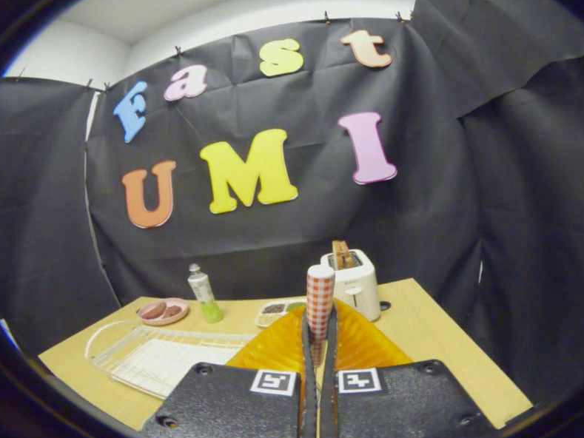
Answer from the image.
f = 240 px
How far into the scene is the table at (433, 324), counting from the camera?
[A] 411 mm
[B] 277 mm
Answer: [A]
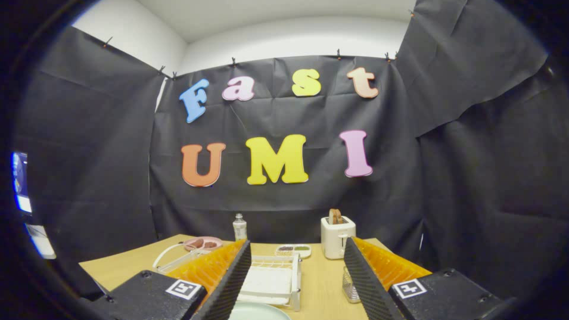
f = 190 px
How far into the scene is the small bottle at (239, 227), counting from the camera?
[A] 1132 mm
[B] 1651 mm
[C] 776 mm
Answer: [C]
